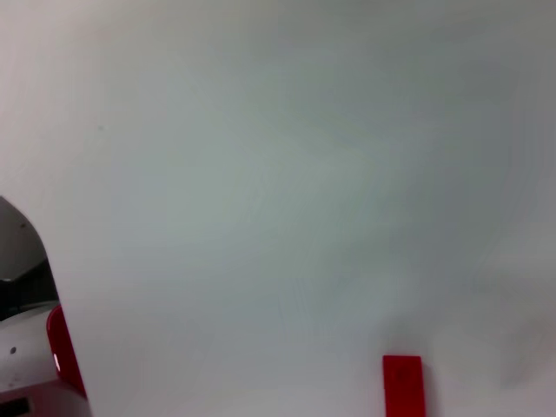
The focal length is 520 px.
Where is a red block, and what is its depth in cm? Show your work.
Position in the image: (404, 390)
Endpoints: (384, 387), (423, 385)
Span in pixels = sqrt((423 - 384)**2 + (387 - 385)**2) = 39 px
Real span ~ 1.6 cm
Depth = focal length * real span / span in pixels = 520 * 1.6 / 39 = 21.3 cm
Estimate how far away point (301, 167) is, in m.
0.242
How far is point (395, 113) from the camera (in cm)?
24.0
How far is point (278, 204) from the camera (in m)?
0.240
